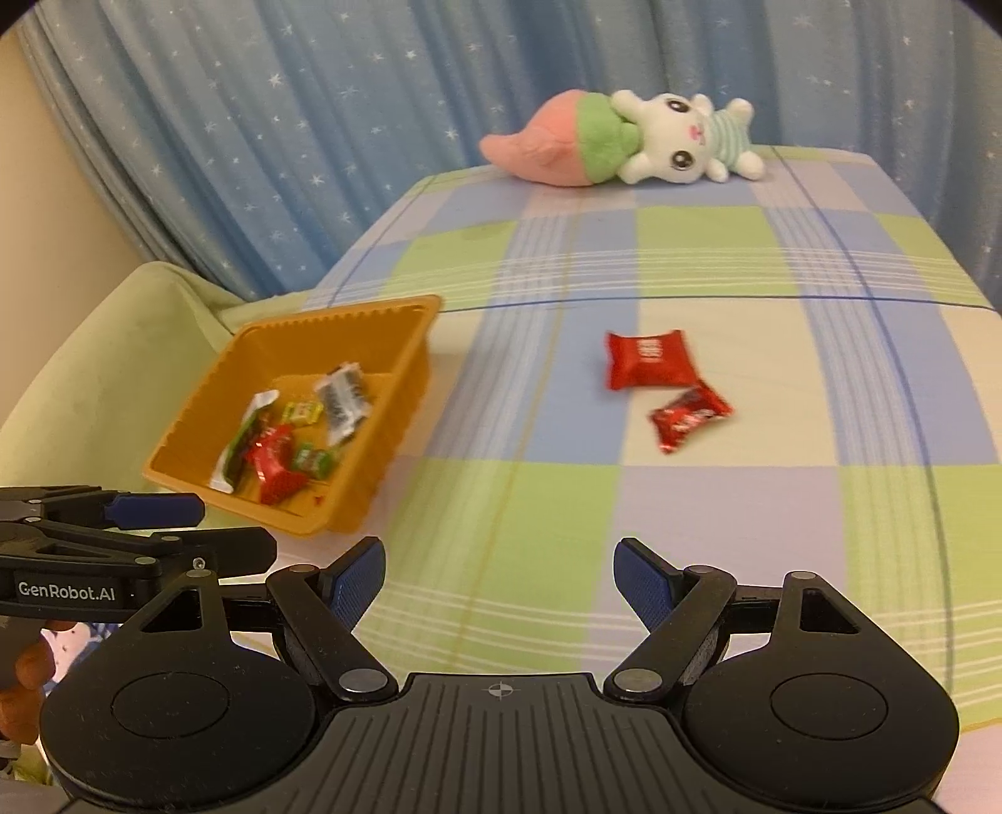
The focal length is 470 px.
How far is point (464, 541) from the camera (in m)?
0.294
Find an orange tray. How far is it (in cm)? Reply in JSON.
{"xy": [283, 354], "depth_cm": 46.1}
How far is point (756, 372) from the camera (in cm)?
30.4
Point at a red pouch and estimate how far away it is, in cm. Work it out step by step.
Pixel: (638, 360)
Opposite edges: (650, 336), (652, 386)
Size in pixels = √((652 - 650)² + (386 - 336)²) = 50 px
Actual size ≈ 3.6 cm
Distance from the camera = focal length × actual size / size in pixels = 470 × 3.6 / 50 = 33.8 cm
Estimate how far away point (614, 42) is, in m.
0.495
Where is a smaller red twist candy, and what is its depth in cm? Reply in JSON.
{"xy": [697, 405], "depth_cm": 28.7}
